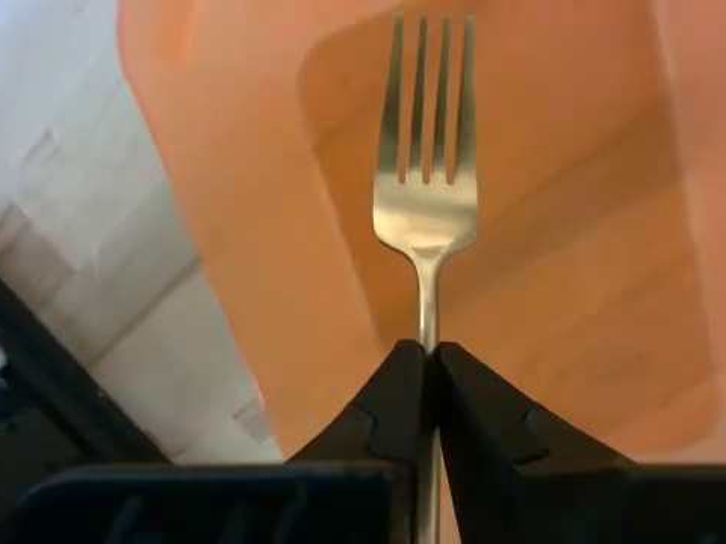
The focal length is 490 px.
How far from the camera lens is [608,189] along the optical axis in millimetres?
147

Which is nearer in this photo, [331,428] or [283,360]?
[331,428]

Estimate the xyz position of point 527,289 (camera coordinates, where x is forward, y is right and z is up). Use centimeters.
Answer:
(16.2, 5.5, -0.6)

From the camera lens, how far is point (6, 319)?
0.204 m

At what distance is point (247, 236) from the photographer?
0.597ft

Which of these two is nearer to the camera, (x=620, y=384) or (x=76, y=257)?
(x=620, y=384)

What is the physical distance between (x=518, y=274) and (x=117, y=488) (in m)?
0.145

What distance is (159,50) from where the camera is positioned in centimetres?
17.0

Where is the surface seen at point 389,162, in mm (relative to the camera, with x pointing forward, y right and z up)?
(111, 6, 25)

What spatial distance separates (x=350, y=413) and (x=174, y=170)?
141 mm

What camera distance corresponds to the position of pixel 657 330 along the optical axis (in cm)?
15.5

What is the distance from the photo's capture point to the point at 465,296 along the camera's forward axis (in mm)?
168

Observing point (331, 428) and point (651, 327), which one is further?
point (651, 327)

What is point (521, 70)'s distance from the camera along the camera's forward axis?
5.66 inches

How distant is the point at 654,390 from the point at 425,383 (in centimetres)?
11.9

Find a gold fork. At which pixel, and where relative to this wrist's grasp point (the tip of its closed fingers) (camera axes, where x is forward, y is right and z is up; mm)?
[424,180], offset (0, -1, 40)

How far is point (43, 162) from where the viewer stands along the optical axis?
0.195 m

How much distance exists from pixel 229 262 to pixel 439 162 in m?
0.104
